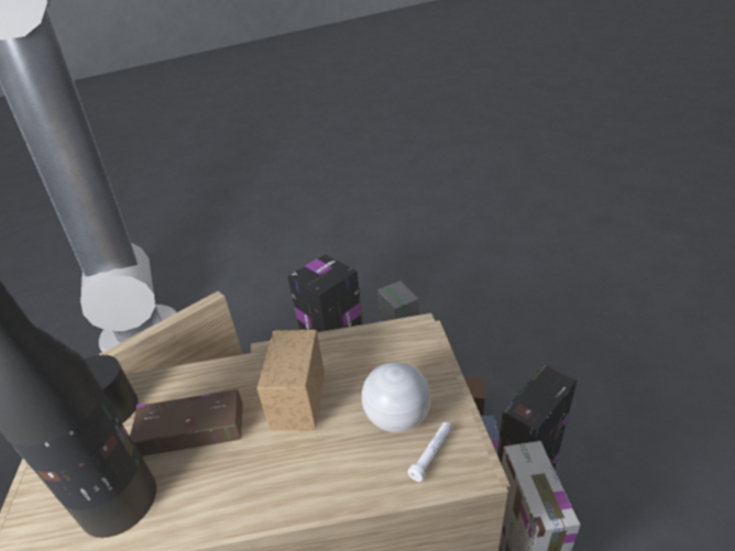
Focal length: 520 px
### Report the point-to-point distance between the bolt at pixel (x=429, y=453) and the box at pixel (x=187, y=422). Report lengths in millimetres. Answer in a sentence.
The segment joining the bolt at pixel (x=429, y=453) and the box at pixel (x=187, y=422) has a length of 202 millimeters.

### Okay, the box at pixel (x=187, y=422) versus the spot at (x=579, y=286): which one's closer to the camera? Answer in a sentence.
Depth-wise, of the box at pixel (x=187, y=422) and the spot at (x=579, y=286), the nearer is the box at pixel (x=187, y=422).

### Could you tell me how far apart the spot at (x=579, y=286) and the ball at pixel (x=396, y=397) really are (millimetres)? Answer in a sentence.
The segment joining the spot at (x=579, y=286) and the ball at pixel (x=396, y=397) has a length of 694 millimeters.

